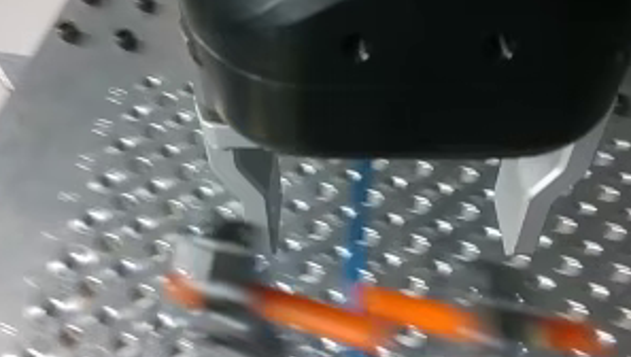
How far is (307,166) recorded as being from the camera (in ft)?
0.927

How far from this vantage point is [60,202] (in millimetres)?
270

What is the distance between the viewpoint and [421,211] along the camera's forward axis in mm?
270

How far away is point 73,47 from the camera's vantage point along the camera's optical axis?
329 millimetres

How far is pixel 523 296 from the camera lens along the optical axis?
0.243 m

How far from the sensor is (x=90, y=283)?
0.809 feet

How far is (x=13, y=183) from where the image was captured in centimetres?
27.6

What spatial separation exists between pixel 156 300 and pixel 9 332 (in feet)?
0.168

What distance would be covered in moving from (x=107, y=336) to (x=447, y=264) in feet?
0.426

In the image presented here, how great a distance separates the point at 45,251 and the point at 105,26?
0.444 ft

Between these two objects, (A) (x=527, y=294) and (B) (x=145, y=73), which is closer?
(A) (x=527, y=294)

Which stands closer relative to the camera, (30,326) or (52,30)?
(30,326)

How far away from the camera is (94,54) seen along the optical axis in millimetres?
327

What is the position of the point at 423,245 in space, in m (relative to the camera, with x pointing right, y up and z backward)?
(0.044, -0.027, -0.259)

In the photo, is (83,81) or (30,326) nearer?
(30,326)

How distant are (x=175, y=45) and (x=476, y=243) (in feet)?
0.590

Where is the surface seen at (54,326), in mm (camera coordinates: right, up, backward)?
(-94, -53, -236)

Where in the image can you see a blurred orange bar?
[366,317]
